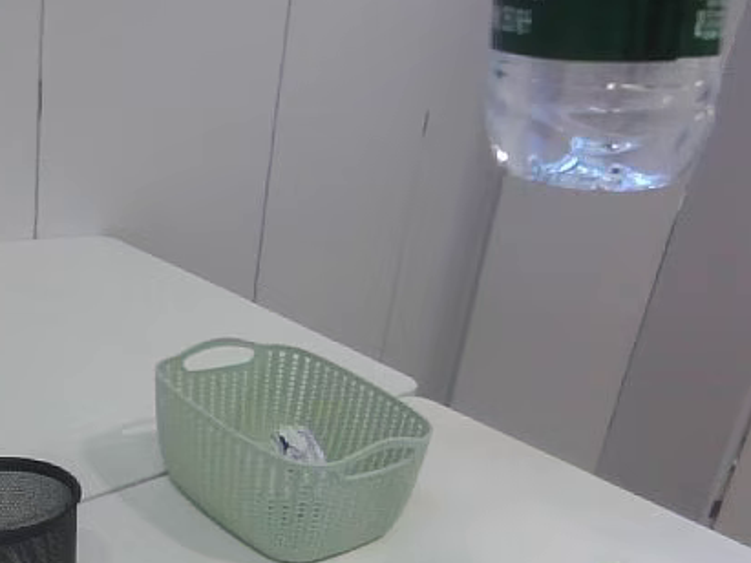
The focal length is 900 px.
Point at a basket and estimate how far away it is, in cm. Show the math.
Location: (304, 512)
Edge pixels: (156, 379), (399, 514)
Size in the image = sqrt((399 - 156)^2 + (514 - 379)^2) = 278 px
Real size: about 21.1 cm
Distance from the camera = focal length * real size / size in the image = 900 * 21.1 / 278 = 68.3 cm
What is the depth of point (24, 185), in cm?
115.2
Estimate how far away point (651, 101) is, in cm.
20.9
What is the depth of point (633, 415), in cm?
205.6
